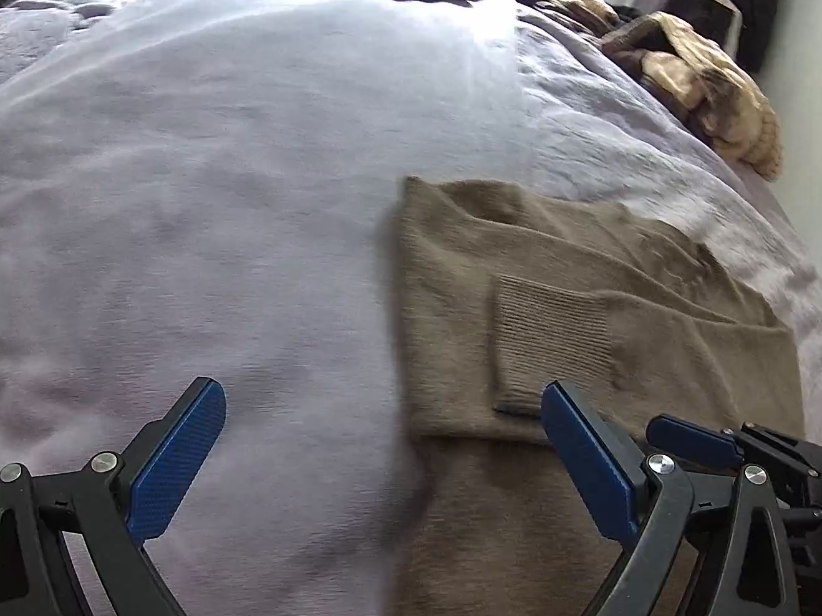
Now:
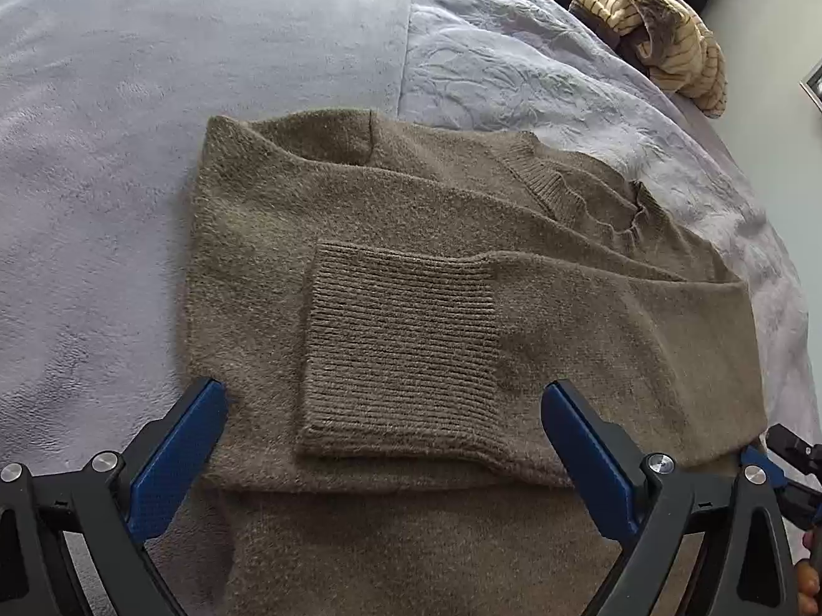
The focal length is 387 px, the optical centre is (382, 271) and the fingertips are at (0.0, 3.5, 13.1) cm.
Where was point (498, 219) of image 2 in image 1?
[606, 269]
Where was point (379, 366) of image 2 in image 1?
[541, 357]
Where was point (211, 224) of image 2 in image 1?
[423, 254]
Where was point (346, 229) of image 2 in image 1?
[509, 269]
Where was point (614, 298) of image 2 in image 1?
[684, 332]
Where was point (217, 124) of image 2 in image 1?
[413, 182]
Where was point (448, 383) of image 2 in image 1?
[580, 374]
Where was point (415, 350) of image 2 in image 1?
[560, 350]
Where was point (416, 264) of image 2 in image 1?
[560, 294]
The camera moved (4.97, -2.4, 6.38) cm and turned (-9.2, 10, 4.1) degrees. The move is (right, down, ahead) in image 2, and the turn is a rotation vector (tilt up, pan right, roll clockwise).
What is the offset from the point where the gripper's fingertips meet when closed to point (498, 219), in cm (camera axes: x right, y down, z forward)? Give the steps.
Match in image 1: (606, 269)
Lens distortion: too large to triangulate
Depth ≈ 18.4 cm
Right of the camera ≈ 5.7 cm
Down from the camera ≈ -2.6 cm
From the fingertips = (right, down, depth) − fingertips = (5.7, -2.6, 18.4) − (0.0, 3.5, 13.1) = (5.7, -6.1, 5.3) cm
Would closing now pinch that exact spot? no
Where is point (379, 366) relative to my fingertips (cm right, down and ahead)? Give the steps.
Match in image 1: (541, 357)
Lens distortion: too large to triangulate
Depth ≈ 13.3 cm
Right of the camera = (x − centre x) × depth / focal length = (379 − 382) × 13.3 / 387 = -0.1 cm
Down from the camera = (y − centre y) × depth / focal length = (366 − 271) × 13.3 / 387 = 3.3 cm
From the fingertips = (right, down, depth) − fingertips = (-0.1, 3.3, 13.3) − (0.0, 3.5, 13.1) = (-0.1, -0.2, 0.2) cm
Would closing now pinch that exact spot? yes
